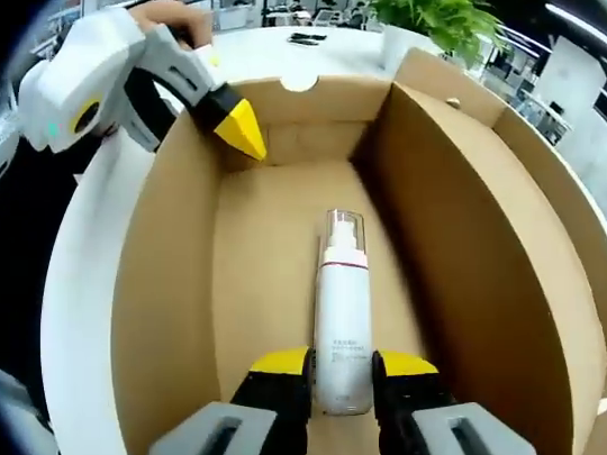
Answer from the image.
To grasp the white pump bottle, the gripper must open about 0.03m.
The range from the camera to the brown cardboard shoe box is 0.10m.
